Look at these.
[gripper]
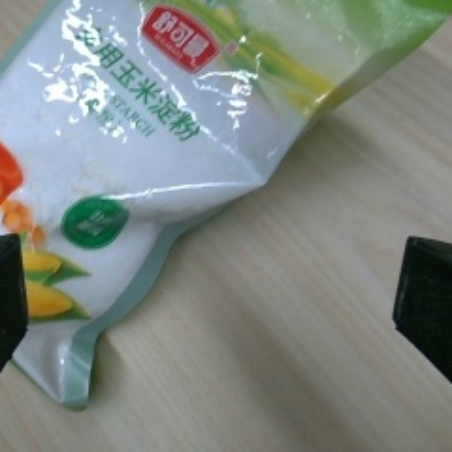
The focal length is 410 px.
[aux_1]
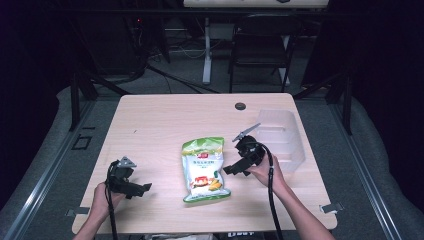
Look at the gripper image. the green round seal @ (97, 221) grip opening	2.3 cm.
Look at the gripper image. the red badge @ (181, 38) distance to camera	16.5 cm.
